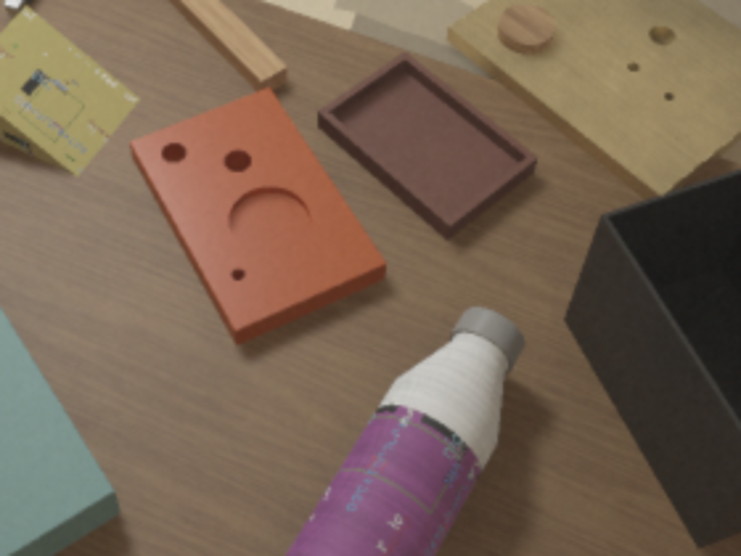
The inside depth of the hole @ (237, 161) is 0.5 in.
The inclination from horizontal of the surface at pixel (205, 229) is 0°.
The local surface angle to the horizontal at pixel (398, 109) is 0°.
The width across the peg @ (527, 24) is 1.2 in.
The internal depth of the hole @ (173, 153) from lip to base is 0.4 in.
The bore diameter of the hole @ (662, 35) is 0.6 in.
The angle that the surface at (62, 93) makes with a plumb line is 61°.
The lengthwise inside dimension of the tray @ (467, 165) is 3.4 in.
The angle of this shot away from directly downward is 32°.
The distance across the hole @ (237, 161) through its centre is 0.6 in.
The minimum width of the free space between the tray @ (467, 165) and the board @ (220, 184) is 0.6 in.
